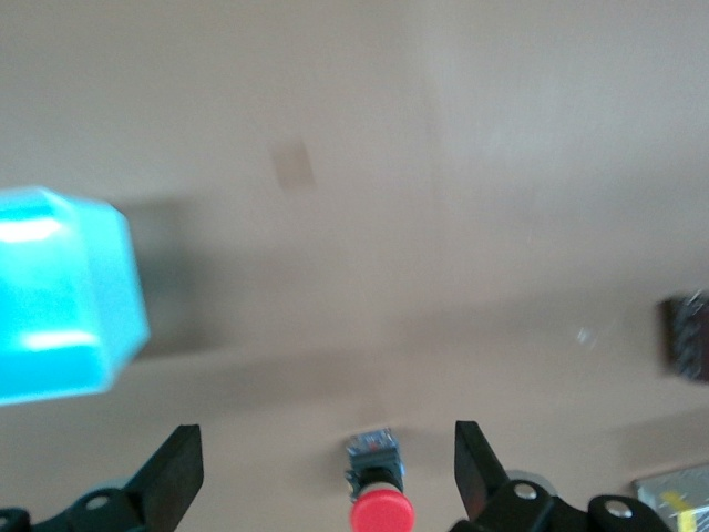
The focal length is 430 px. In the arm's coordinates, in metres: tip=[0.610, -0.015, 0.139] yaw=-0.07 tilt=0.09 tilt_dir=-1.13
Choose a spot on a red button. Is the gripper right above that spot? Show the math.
Red button: pixel (382, 510)
Spot straight below the gripper: (334, 322)
Gap right in the image ≈ 0.027 m
Gap up in the image ≈ -0.098 m
Image right, in the arm's axes = (cos(yaw), sin(yaw)) = (cos(-0.07), sin(-0.07)) = (0.998, -0.070)
Image up, in the arm's axes = (-sin(yaw), cos(yaw)) = (0.070, 0.998)
Move = gap right * image right + gap up * image up = 0.027 * (0.998, -0.070) + (-0.098) * (0.070, 0.998) = (0.020, -0.100) m
Target = tip + move = (0.610, -0.015) + (0.020, -0.100) = (0.630, -0.115) m
Distance to move = sqrt(0.020^2 + (-0.100)^2) = 0.102 m
Lined up (within 0.02 m)? 0.102 >= 0.02, so no
